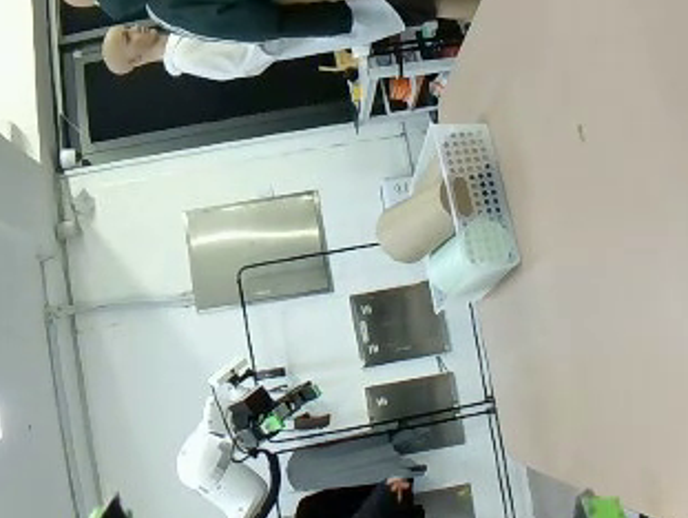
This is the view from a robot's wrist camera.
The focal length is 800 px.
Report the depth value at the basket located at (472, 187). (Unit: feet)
3.0
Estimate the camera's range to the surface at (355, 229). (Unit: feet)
14.0
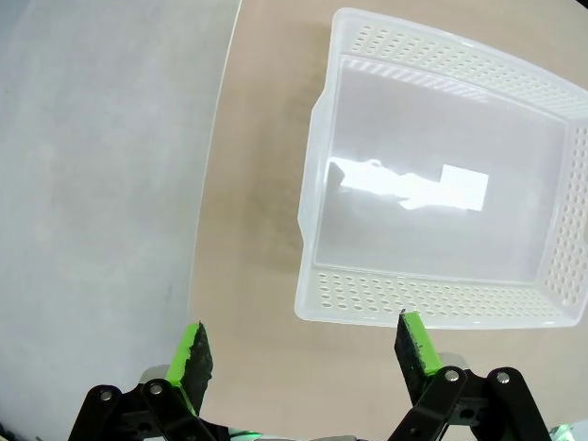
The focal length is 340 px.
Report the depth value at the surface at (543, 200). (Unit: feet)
1.0
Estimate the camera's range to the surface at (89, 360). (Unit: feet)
3.6
